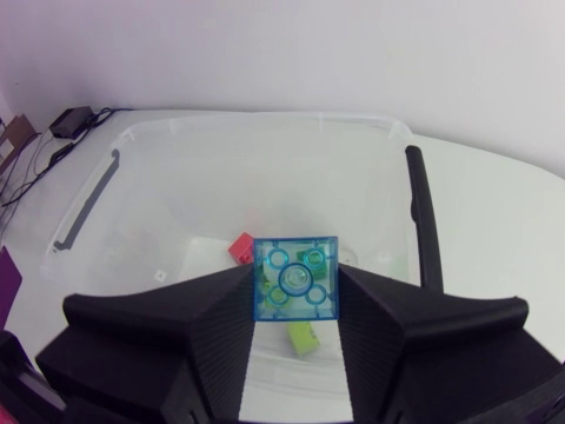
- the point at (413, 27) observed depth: 28.8cm
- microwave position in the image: Can't see any microwave
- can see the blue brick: True
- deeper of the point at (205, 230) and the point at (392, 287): The point at (205, 230)
